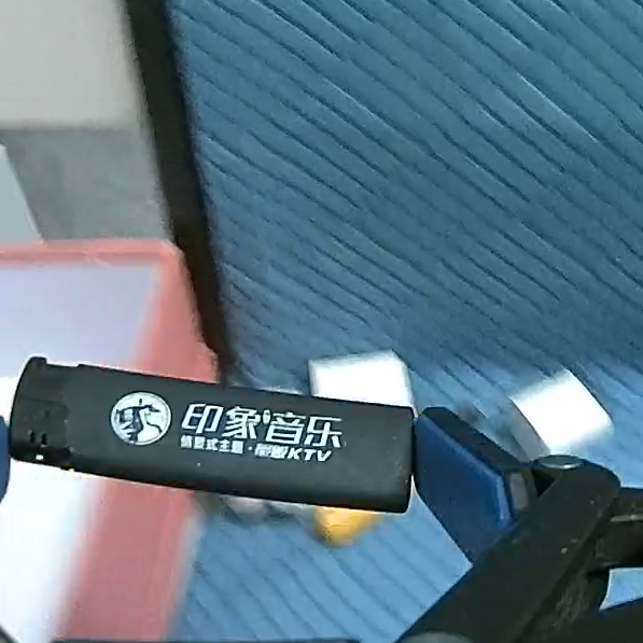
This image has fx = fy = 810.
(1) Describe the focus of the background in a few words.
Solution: Blurry and soft
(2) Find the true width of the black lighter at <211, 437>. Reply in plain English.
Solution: Probably around 1.8 cm.
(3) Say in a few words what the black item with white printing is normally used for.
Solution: Making a flame
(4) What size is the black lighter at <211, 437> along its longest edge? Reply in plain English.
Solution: close to 7.2 cm
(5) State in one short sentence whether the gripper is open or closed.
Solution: The gripper is partly open, with its jaws closed around an object.
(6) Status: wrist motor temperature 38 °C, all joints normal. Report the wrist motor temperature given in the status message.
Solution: 38 °C
